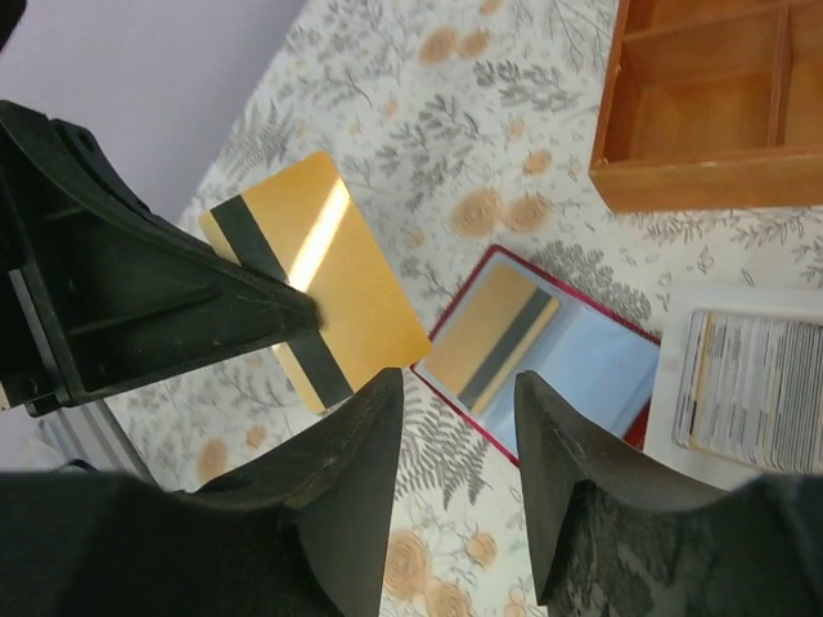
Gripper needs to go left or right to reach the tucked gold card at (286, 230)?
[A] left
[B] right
[A] left

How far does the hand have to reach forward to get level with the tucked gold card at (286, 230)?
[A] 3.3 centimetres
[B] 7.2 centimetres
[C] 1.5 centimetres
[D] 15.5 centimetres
[B] 7.2 centimetres

